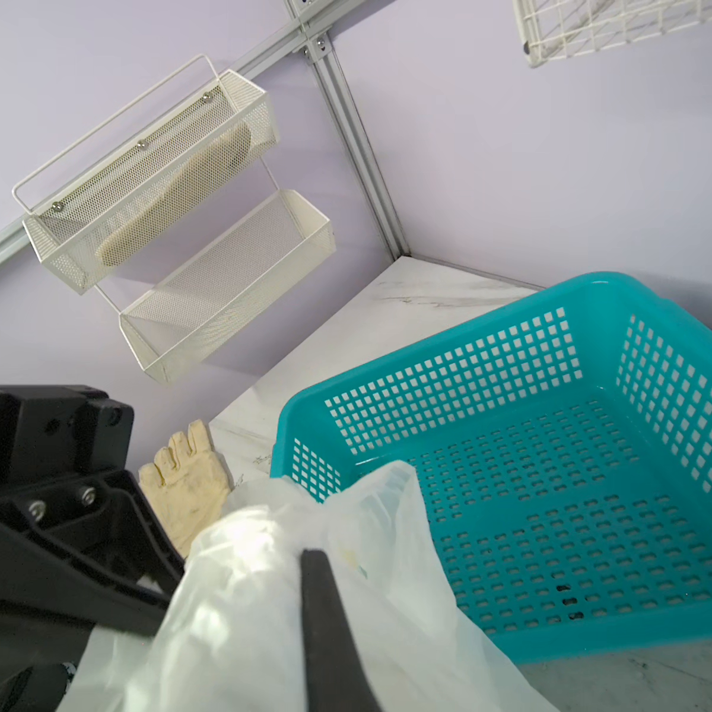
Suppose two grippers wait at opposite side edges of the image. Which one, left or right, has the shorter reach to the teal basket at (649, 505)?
right
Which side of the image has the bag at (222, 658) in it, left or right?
left
